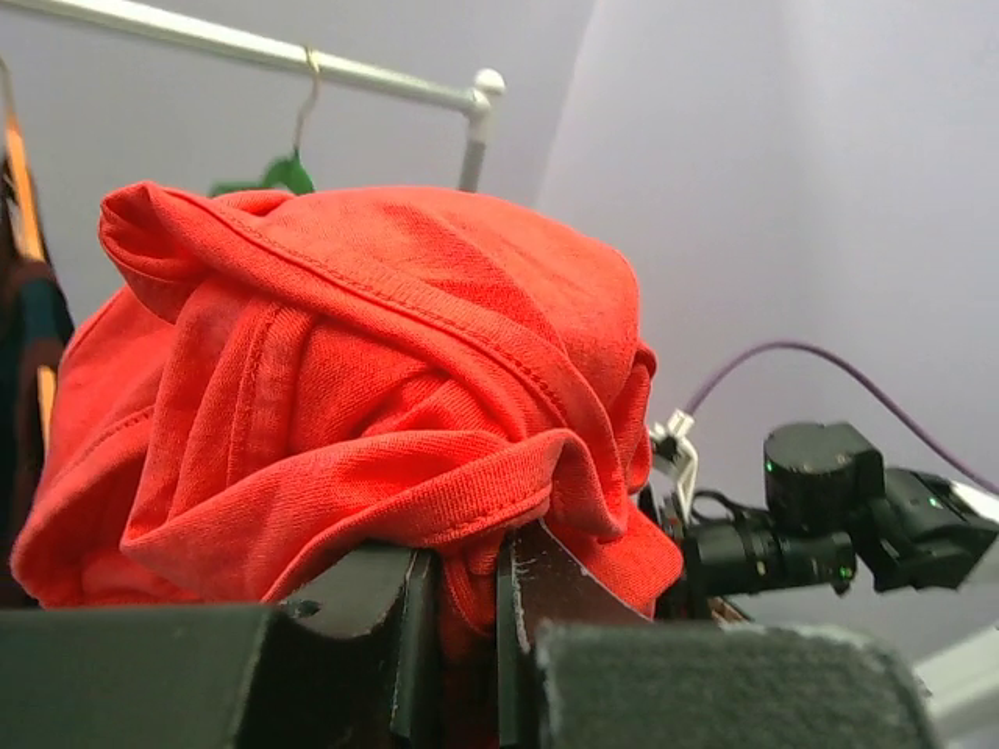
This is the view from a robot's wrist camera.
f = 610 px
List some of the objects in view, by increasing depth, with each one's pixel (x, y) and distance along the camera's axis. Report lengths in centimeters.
1. green clothes hanger: [289, 173]; 49.0 cm
2. white clothes rack: [476, 103]; 58.9 cm

